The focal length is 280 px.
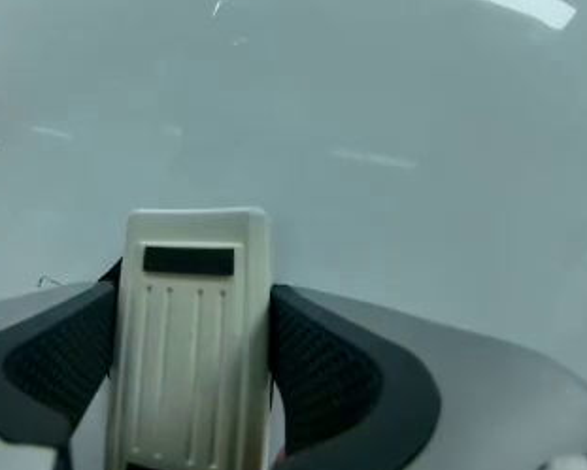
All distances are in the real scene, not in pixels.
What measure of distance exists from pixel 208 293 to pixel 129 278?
2.8cm

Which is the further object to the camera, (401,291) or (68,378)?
(401,291)

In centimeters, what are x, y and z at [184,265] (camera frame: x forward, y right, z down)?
(9.3, -3.5, 1.1)

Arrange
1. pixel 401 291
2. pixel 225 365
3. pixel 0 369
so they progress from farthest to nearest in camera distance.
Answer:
pixel 401 291 → pixel 225 365 → pixel 0 369

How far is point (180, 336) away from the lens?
0.09 m

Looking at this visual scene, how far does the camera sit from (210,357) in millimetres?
95

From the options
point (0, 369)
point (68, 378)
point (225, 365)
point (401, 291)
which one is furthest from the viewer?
point (401, 291)

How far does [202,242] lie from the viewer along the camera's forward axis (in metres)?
0.09

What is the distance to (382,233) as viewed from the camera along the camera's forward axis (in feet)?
0.56

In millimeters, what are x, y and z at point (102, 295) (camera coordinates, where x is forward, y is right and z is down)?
(81, -59, 23)

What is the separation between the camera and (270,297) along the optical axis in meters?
0.10

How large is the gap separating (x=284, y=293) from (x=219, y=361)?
31 millimetres

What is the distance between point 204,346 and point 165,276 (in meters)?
0.03

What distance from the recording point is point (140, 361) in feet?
0.30

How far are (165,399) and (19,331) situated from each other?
2.23 inches

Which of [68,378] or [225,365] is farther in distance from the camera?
[225,365]

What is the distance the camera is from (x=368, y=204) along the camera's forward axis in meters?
0.17

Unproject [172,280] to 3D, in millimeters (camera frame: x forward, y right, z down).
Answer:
(92, -39, 17)

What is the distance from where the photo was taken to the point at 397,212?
174mm

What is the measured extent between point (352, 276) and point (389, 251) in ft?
0.08

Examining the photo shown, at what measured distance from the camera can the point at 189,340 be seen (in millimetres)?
94
